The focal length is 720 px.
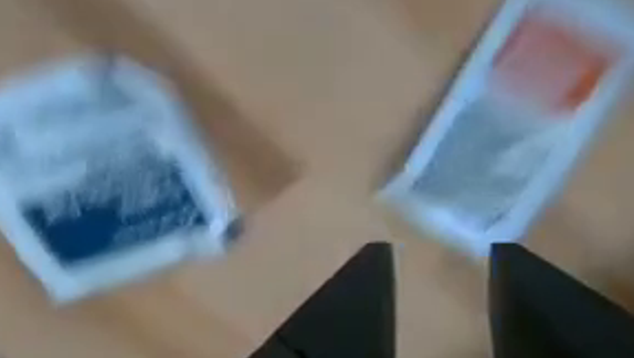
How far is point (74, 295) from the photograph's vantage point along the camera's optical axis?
0.607ft

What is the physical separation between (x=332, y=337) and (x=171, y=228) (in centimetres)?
10.4

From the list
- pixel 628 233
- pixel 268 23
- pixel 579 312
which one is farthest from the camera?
pixel 628 233

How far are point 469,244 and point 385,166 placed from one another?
0.032 metres

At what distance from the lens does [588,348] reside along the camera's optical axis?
0.069 metres

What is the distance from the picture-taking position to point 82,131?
15.8cm

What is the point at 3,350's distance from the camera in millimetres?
196

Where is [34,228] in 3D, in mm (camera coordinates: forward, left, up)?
(172, 65, -11)

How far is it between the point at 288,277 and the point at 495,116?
0.066 metres

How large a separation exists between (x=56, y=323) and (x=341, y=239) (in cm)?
7.7

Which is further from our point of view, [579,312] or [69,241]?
[69,241]

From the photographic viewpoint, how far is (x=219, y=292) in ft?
0.608

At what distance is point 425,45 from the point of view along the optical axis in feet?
0.480

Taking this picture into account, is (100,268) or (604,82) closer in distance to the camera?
(604,82)

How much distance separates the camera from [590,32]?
0.144 m

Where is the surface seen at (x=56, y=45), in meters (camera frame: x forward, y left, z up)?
(0.147, 0.052, 0.027)

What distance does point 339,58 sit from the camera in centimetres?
14.8

